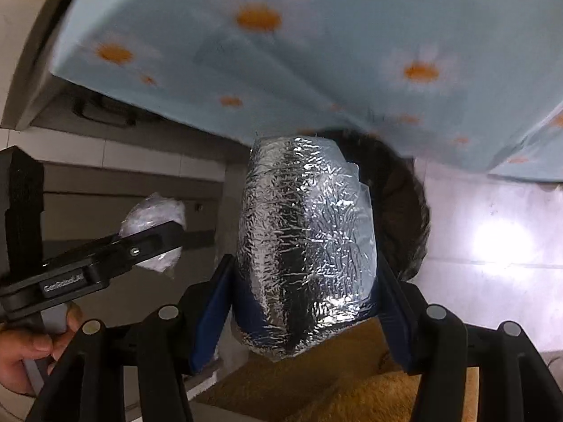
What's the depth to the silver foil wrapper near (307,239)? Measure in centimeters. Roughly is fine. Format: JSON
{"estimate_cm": 9}

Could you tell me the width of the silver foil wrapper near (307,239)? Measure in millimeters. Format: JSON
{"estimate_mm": 51}

